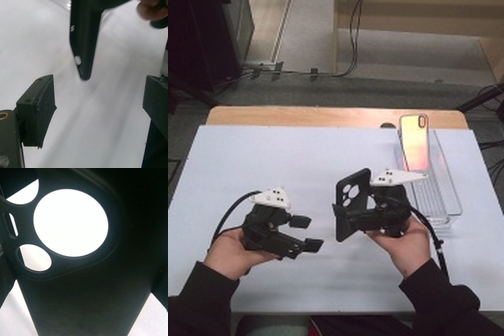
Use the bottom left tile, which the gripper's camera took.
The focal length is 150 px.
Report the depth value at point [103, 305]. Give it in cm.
Approx. 9.4 cm.

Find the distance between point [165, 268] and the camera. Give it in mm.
Approx. 82 mm.

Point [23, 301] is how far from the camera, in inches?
Approx. 8.9 in.

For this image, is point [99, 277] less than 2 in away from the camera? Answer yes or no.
No.

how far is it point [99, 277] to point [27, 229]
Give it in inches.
Approx. 1.7 in.

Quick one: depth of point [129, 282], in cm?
Approx. 8.3 cm.

